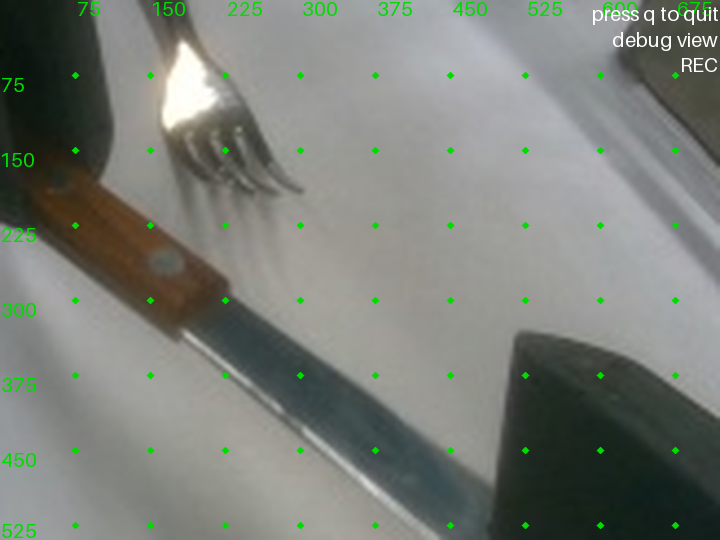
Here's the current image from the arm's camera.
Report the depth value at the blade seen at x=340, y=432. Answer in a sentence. Relative to the camera, the blade seen at x=340, y=432 sits at a depth of 5.9 inches.
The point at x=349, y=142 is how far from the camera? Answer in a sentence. Looking through the camera, the point at x=349, y=142 is about 10.2 inches away.
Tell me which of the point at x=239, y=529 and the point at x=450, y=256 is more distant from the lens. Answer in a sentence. Out of the point at x=239, y=529 and the point at x=450, y=256, the one further from the camera is the point at x=450, y=256.
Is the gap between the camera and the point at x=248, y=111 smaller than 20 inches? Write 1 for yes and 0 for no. 1
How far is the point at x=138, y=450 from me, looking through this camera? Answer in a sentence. The distance between the camera and the point at x=138, y=450 comes out to 7.6 inches.
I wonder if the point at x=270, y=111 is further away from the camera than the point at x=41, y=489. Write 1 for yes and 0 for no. 1
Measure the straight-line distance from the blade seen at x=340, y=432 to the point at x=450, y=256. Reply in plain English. Straight-line distance, the blade seen at x=340, y=432 to the point at x=450, y=256: 3.9 inches.
